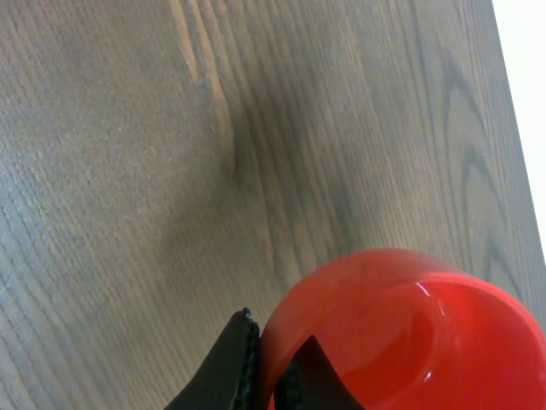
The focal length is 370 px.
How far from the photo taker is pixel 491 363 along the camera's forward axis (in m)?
0.104

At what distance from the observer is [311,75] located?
0.921 ft

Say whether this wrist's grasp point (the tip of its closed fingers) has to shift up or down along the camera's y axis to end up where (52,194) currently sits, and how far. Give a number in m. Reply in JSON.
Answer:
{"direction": "up", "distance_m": 0.040}

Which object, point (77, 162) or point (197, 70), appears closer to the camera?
point (77, 162)

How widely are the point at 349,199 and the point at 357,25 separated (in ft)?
0.468

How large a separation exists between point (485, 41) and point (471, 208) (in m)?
0.179

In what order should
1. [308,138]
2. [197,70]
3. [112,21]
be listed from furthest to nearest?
[308,138] > [197,70] > [112,21]

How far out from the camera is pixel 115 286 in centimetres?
21.6

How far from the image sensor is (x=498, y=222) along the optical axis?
419mm

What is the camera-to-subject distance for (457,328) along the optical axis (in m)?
0.103

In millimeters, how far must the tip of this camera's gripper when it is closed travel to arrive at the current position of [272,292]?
177

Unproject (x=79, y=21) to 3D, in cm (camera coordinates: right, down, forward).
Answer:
(-10.7, -10.1, 20.1)

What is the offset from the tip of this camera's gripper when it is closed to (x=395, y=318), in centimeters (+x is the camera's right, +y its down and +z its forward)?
(3.6, -0.2, 0.9)

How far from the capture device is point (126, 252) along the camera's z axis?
21.8 centimetres

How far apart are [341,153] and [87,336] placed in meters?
0.218

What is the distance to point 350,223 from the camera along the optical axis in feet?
1.004

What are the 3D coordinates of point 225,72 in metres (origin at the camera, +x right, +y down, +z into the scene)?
(-0.032, -0.088, 0.245)

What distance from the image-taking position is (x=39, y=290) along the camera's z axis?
19.6 centimetres

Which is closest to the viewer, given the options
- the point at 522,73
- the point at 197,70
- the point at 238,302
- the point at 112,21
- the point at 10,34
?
the point at 10,34

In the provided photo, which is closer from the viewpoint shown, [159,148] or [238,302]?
[159,148]

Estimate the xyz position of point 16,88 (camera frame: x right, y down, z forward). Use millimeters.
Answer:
(-132, -60, 188)

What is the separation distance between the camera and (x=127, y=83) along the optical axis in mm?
215

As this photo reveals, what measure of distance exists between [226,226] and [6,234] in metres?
0.123

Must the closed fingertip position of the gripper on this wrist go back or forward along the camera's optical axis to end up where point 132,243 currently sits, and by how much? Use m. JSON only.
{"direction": "forward", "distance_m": 0.124}

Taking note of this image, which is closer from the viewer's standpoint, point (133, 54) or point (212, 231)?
point (133, 54)

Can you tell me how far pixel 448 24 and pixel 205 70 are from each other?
10.39 inches

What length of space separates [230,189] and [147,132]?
0.210 ft
